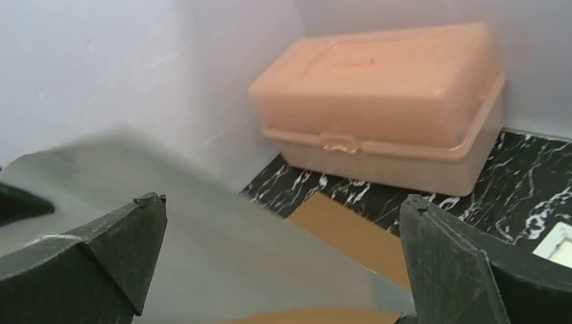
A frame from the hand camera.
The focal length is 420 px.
<question>Figure out whether point column 189, row 33 or point column 458, row 90 is nearer the camera. Format: JSON</question>
<answer>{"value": "point column 458, row 90"}</answer>
<question>Point column 354, row 304 is less than 44 centimetres from camera, true? Format: JSON</question>
<answer>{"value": false}</answer>
<question>quick q: point column 488, row 218 under 33 centimetres from the cam? Format: JSON</question>
<answer>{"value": false}</answer>
<question>I'd like the distance from the camera to point column 457, row 130. Measure in cm. Roughly is fine. Format: JSON</question>
<answer>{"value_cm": 57}</answer>
<question>Which one is farther, camera-wise: point column 557, row 124 or point column 447, row 98? Format: JSON</question>
<answer>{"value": "point column 557, row 124"}</answer>
